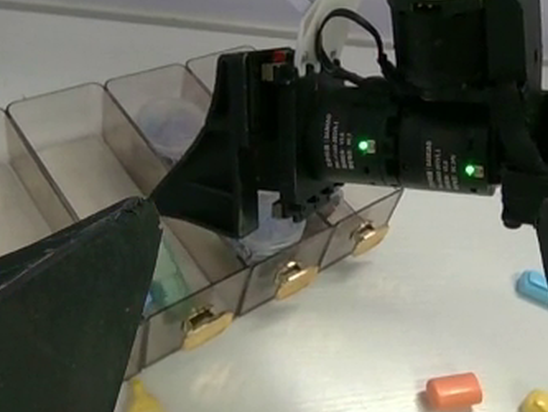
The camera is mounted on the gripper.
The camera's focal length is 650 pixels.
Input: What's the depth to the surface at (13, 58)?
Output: 65 centimetres.
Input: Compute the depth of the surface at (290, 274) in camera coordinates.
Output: 49 centimetres.
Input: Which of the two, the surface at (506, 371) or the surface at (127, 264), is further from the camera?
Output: The surface at (506, 371).
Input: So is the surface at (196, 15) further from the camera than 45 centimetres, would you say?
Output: Yes.
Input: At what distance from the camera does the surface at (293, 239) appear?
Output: 51 centimetres.
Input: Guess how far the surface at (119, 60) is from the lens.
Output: 68 centimetres.
